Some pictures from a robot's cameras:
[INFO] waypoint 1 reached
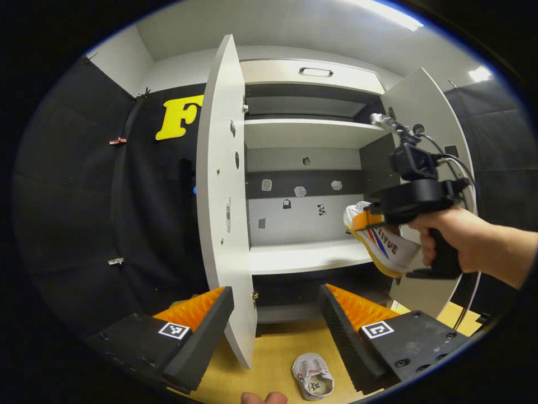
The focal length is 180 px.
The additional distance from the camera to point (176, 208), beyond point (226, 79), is 54 cm.
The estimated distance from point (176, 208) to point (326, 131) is 74 cm.
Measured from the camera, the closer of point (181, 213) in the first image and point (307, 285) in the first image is point (307, 285) in the first image.
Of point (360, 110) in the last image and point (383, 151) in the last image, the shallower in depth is point (383, 151) in the last image.
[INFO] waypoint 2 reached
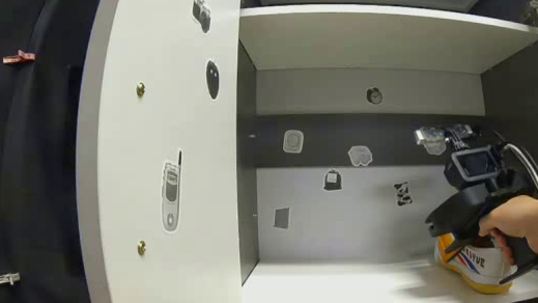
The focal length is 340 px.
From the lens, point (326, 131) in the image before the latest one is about 53 cm away.
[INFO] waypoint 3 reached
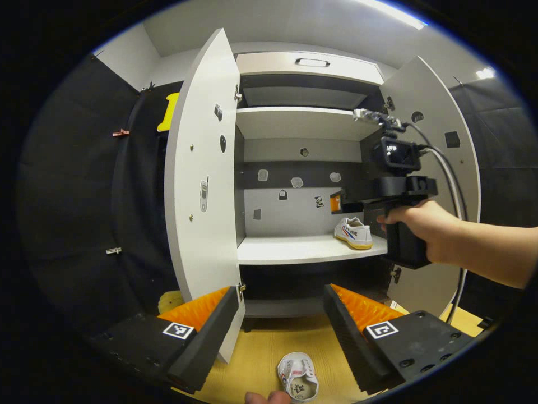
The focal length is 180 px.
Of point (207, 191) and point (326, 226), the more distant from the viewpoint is point (326, 226).
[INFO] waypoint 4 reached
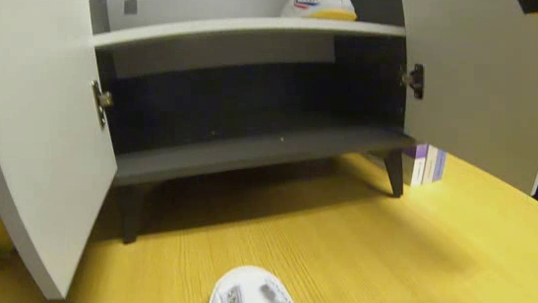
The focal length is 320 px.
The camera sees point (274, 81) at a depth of 68 cm.
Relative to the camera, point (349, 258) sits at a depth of 39 cm.
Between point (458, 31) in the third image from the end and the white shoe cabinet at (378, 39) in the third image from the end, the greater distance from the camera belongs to the white shoe cabinet at (378, 39) in the third image from the end.
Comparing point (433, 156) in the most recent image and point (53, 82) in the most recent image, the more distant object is point (433, 156) in the most recent image.
